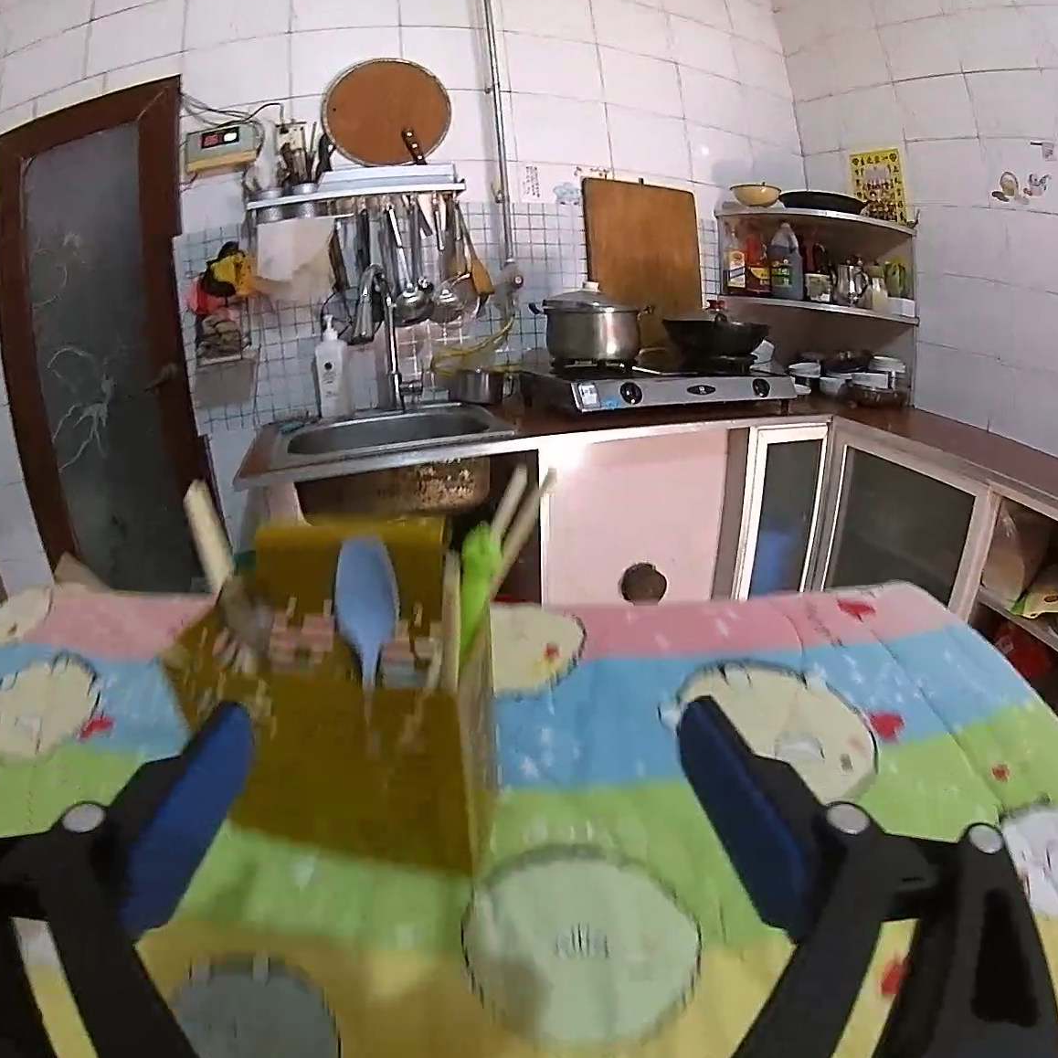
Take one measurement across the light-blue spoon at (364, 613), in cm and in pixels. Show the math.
True size ≈ 3.3 cm
Opposite edges: (334, 613), (397, 613)
Size in the image = 397 - 334 = 63 px
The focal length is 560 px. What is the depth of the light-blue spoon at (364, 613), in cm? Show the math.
Distance from the camera = focal length * true size / size in the image = 560 * 3.3 / 63 = 29.3 cm
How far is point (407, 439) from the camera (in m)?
1.215
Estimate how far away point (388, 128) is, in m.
1.272
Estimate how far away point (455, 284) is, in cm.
143.8
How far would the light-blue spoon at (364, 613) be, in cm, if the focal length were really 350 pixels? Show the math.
Distance from the camera = focal length * true size / size in the image = 350 * 3.3 / 63 = 18.3 cm
